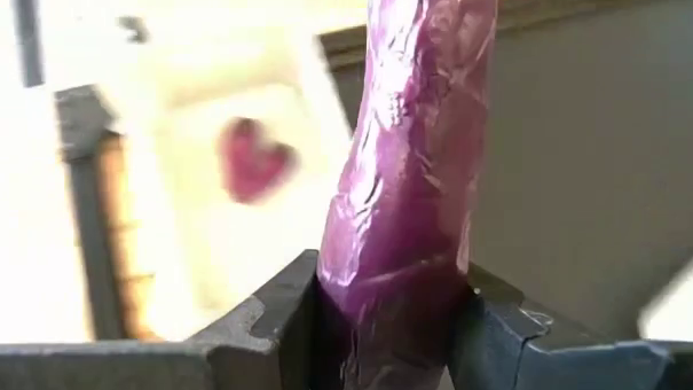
Depth of the purple vegetable at x=414, y=173 from the viewer, in m? 0.071 metres
Estimate the true distance between the spot at pixel x=497, y=72 and the purple vegetable at x=414, y=173. In m, please. 0.325 metres
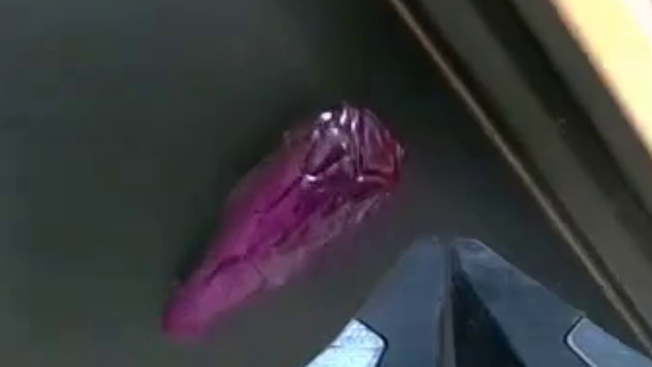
Depth of the purple vegetable at x=290, y=216 from the viewer, in m? 0.128 metres
Estimate the true distance between the purple vegetable at x=290, y=216 and the spot at pixel x=610, y=352. In m, please. 0.075 metres
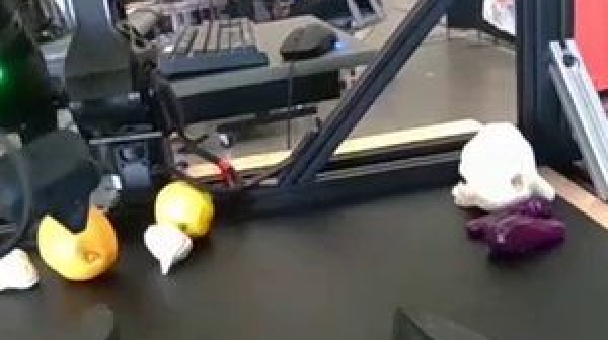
Depth of the spot at pixel x=21, y=308 from the viewer, in m? 0.461 metres
Estimate the true distance between the spot at pixel x=244, y=114 and the spot at pixel x=5, y=35. In m, please. 0.572 metres
